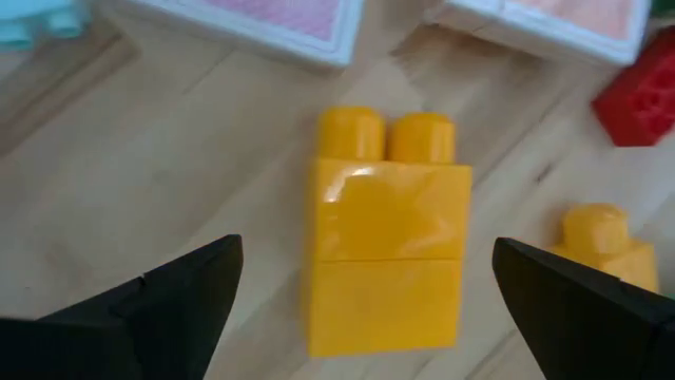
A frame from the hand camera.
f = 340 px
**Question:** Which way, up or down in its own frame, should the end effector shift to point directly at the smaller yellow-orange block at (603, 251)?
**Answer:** down

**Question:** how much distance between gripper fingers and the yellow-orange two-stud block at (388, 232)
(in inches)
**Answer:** 0.9

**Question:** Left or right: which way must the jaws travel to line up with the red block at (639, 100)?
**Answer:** right

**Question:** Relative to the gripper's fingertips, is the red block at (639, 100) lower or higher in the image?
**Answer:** higher

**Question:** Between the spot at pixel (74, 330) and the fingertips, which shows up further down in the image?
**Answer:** the spot at pixel (74, 330)

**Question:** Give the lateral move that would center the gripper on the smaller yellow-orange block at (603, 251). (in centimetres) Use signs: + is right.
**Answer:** 11.6

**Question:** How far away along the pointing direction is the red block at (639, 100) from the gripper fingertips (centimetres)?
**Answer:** 7.7

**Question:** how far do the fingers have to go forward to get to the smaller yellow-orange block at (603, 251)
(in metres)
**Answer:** 0.046

